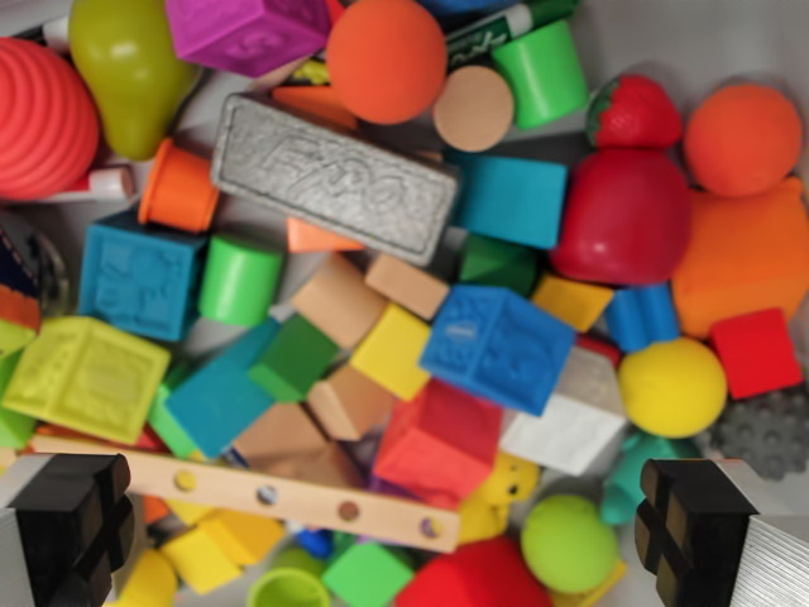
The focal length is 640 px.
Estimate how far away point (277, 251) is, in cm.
38.3
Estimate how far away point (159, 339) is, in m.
0.406
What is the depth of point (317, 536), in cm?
43.8
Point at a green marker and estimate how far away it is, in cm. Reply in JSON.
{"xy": [478, 38], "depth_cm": 34.6}
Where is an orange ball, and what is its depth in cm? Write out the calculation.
Location: (386, 51)
Edges: (328, 61), (446, 61)
Span in pixels = 446 - 328 = 118 px
Physical span ≈ 5.7 cm
Depth = focal length * physical span / span in pixels = 640 * 5.7 / 118 = 30.9 cm
